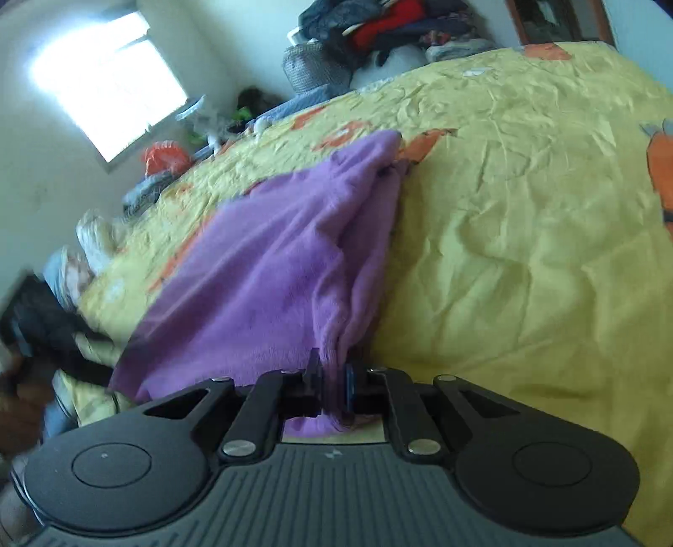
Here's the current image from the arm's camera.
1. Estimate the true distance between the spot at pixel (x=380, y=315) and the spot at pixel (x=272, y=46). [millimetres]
3191 mm.
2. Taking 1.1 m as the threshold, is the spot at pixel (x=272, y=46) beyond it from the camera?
Yes.
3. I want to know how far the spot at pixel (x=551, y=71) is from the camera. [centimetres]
28.9 cm.
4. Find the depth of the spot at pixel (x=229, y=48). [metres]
2.470 m.
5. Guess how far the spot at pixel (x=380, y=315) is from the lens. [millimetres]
162 mm.
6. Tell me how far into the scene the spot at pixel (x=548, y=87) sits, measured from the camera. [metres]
0.260 m.
